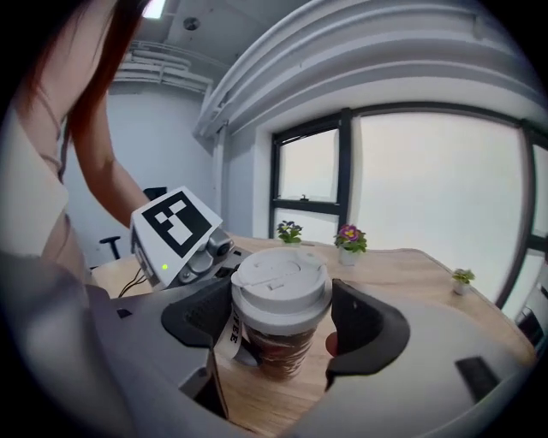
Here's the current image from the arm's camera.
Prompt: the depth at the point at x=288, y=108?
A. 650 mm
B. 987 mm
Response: B

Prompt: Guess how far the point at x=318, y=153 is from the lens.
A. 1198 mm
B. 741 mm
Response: A

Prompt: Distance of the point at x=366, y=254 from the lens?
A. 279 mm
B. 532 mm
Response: B

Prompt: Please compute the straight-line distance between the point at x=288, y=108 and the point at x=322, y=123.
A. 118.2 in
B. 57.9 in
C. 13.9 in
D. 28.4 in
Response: C

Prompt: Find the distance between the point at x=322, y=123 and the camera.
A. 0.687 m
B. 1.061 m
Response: B

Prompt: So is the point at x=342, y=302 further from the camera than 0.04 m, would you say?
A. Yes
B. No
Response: A

